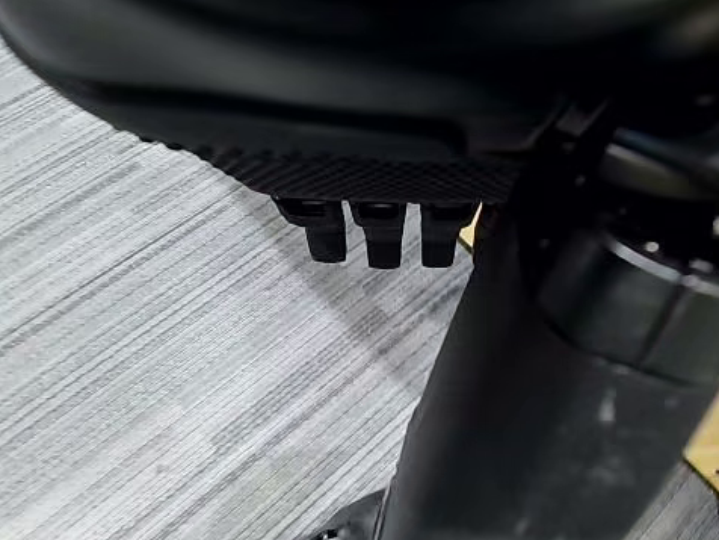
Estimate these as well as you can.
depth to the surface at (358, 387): 23.3 in
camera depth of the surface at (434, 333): 24.3 in
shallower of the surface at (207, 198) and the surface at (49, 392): The surface at (49, 392)
